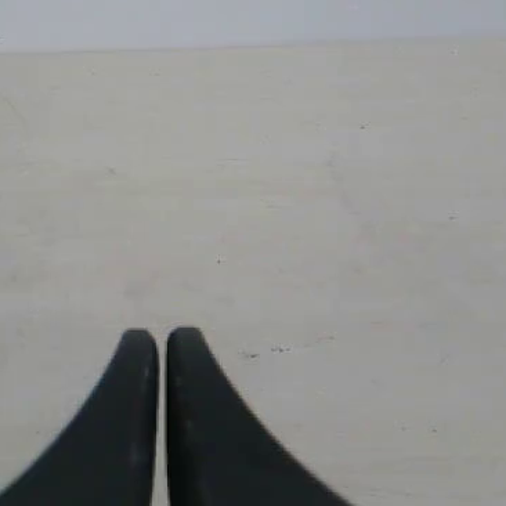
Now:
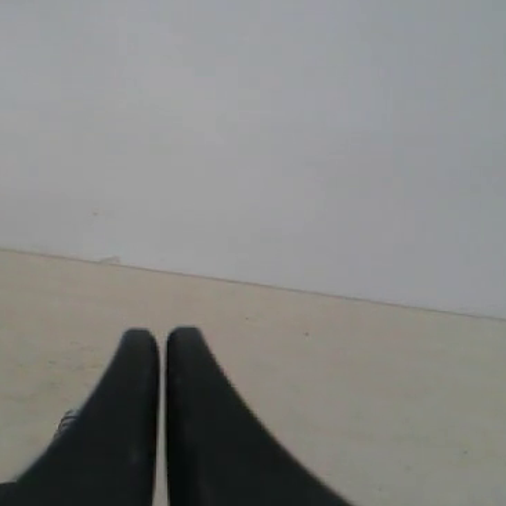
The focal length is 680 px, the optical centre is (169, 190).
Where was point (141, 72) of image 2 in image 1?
out of view
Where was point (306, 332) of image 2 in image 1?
[149, 70]
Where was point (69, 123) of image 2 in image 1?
out of view
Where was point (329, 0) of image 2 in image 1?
out of view
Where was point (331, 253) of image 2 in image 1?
out of view
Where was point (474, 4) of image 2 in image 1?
out of view
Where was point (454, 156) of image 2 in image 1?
out of view
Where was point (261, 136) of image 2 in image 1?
out of view
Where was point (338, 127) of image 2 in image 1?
out of view
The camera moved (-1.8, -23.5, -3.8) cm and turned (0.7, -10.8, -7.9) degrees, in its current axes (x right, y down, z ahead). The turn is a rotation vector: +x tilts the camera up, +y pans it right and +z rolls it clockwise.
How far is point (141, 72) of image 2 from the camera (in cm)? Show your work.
Match in image 1: out of view, so can't triangulate
Depth: about 59.9 cm
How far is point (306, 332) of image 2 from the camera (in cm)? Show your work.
Match in image 1: (149, 70)
Lens distortion: small
With the camera's turn undone = (149, 70) rotated by (-0.7, 10.8, 7.9) degrees = (294, 84)
Parallax in y = 84 - 332 = -248 px
Pixels from centre = 84 - 190 = -106 px
Depth = (focal length * move down - pixels from centre * move ahead) / parallax = (680 * (-23.5) - (-106) * (-3.8)) / (-248) = (-15980 - 402.8) / (-248) = -16382.8 / (-248) = 66.1 cm
